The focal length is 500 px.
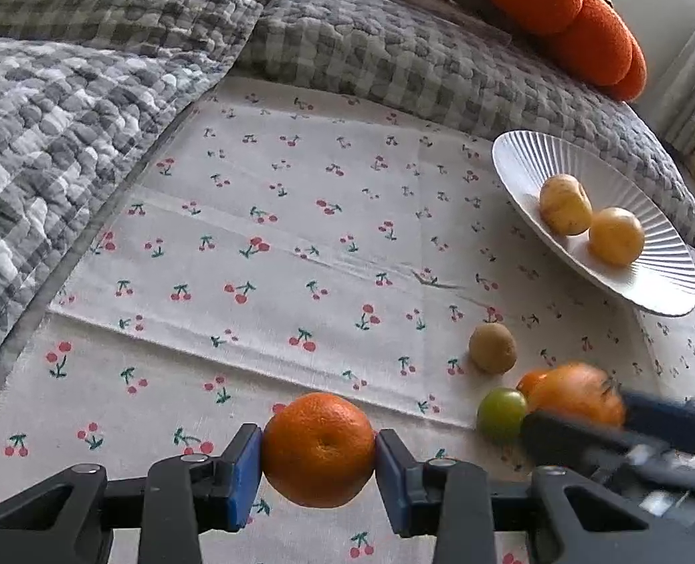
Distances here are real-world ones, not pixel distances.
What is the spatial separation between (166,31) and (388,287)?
28.3 centimetres

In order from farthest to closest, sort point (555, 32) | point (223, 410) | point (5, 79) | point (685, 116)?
point (685, 116) → point (555, 32) → point (5, 79) → point (223, 410)

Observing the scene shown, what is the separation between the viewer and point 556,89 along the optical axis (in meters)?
0.486

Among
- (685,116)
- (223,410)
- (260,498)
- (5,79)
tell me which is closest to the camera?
(260,498)

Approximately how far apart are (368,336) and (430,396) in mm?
47

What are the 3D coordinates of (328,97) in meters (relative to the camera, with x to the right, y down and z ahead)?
(-0.015, -0.168, 0.430)

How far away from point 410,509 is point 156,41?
399 mm

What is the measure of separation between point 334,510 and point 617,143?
486mm

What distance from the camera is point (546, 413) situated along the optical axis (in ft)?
0.490

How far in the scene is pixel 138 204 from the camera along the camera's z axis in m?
0.283

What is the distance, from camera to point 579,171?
17.23 inches

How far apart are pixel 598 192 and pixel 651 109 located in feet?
7.305

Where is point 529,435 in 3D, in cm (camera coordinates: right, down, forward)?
(6.1, 5.0, 15.3)

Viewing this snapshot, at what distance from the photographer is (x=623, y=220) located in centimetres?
36.6

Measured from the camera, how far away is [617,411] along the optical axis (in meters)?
0.153

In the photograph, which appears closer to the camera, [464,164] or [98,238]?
[98,238]

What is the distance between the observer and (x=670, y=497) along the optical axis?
92 mm

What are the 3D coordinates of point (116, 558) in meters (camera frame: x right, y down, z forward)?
(-0.087, 0.104, 0.153)

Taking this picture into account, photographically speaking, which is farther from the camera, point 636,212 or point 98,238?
point 636,212

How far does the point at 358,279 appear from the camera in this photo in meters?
0.295

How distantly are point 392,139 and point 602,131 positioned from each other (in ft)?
0.835

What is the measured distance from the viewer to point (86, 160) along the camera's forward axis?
0.247 metres

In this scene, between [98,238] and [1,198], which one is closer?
[1,198]
